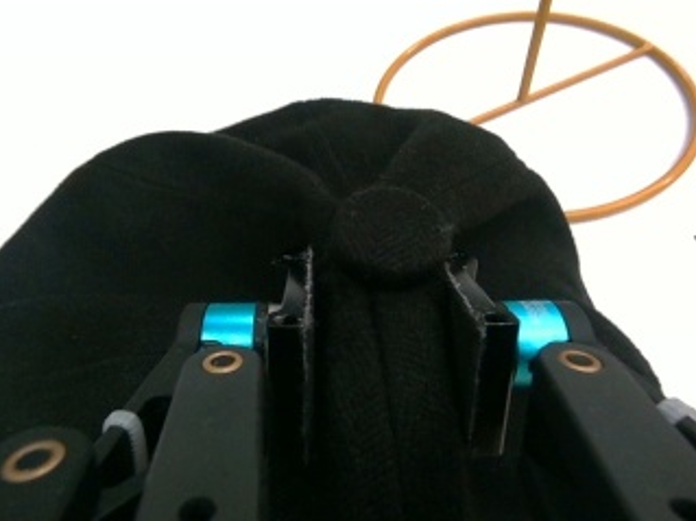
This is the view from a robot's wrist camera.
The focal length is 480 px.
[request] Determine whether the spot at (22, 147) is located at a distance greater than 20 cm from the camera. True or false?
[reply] True
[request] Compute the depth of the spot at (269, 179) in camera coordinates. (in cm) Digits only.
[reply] 13.6
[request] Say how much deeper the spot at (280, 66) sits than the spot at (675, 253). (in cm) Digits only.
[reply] 10.2
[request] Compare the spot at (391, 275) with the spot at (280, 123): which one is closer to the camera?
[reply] spot at (391, 275)
